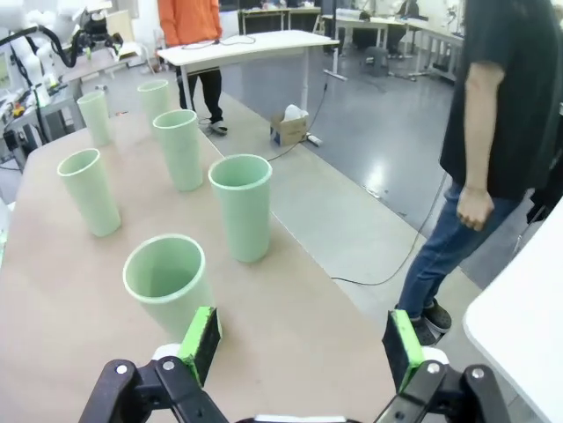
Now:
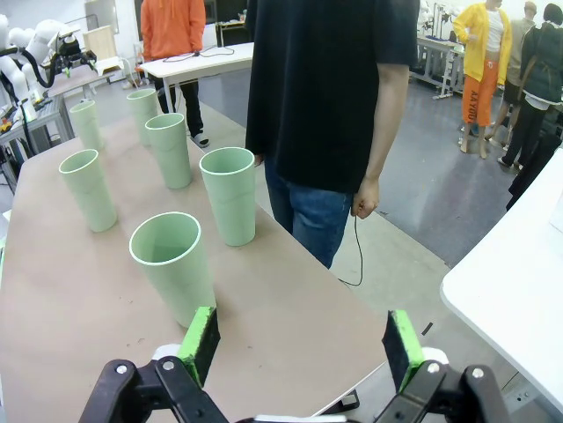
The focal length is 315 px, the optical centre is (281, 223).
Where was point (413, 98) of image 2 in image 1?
[436, 95]
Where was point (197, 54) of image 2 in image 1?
[217, 42]
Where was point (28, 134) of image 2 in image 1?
[41, 119]
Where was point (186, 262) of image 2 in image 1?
[185, 298]
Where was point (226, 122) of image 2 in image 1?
[245, 112]
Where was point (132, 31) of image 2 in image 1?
[152, 15]
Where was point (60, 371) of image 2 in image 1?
[55, 389]
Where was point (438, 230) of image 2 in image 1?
hidden
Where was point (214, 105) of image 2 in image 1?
[233, 93]
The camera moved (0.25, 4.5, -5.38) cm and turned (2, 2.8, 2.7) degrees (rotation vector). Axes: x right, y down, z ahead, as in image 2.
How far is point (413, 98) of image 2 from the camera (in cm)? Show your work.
In image 1: (436, 95)
Lens distortion: too large to triangulate
Depth ≈ 414.2 cm
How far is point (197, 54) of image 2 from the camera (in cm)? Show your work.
In image 1: (217, 42)
Lens distortion: too large to triangulate
Depth ≈ 216.3 cm
